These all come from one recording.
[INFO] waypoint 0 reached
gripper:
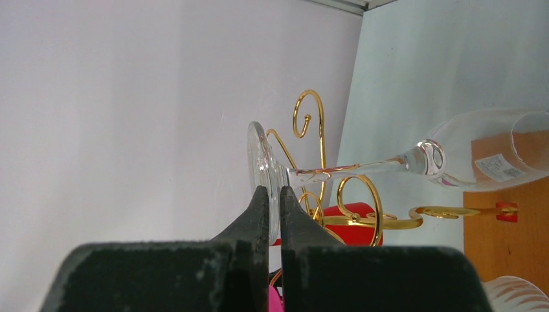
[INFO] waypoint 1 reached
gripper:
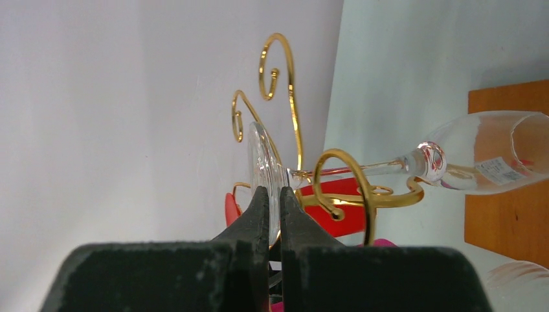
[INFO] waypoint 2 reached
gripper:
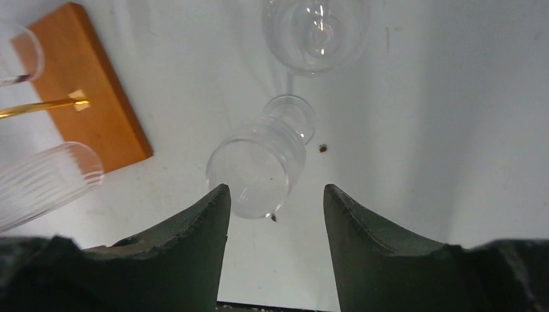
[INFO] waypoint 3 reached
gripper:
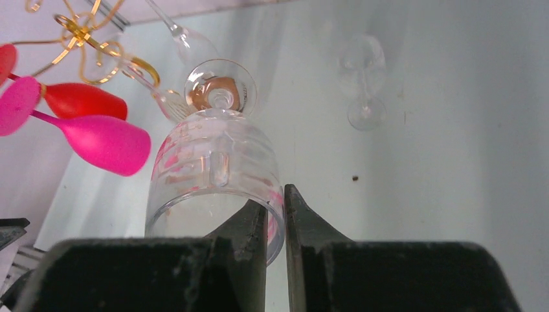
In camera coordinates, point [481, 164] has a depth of 43.5 centimeters.
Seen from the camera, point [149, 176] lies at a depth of 65.7 centimeters.
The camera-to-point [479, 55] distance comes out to 49.1 centimeters.
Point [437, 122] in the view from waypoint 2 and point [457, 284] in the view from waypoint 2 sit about 32.4 centimeters from each other.
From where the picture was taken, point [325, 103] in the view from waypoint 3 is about 56.4 centimeters away.
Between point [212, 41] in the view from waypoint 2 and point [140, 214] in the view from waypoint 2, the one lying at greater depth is point [140, 214] in the view from waypoint 2.
